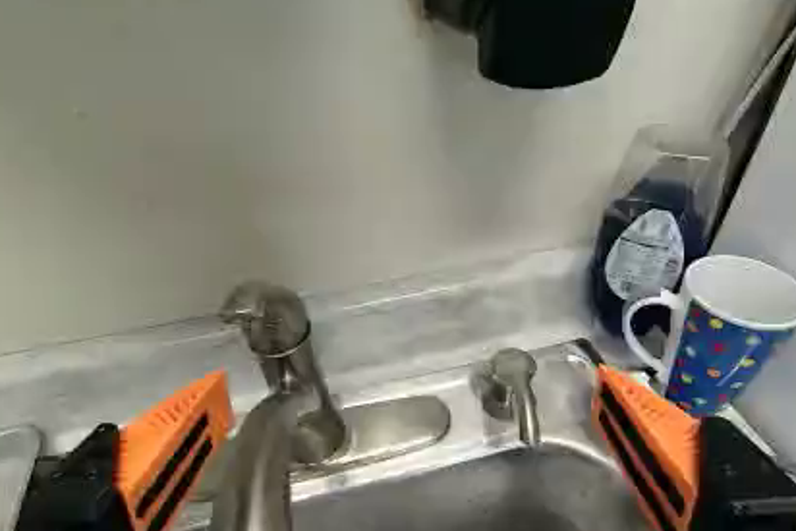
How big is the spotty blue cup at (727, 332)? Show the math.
Real span ~ 9.7 cm
Edges: (685, 275), (756, 371)
Span in pixels = sqrt((756 - 685)**2 + (371 - 275)**2) = 119 px
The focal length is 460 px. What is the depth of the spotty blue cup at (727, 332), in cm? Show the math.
Distance from the camera = focal length * real span / span in pixels = 460 * 9.7 / 119 = 37.5 cm
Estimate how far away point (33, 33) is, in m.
0.282
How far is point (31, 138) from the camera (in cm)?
31.9
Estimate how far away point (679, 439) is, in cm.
13.2
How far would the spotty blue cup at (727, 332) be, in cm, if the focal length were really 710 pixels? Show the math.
Distance from the camera = focal length * real span / span in pixels = 710 * 9.7 / 119 = 57.9 cm
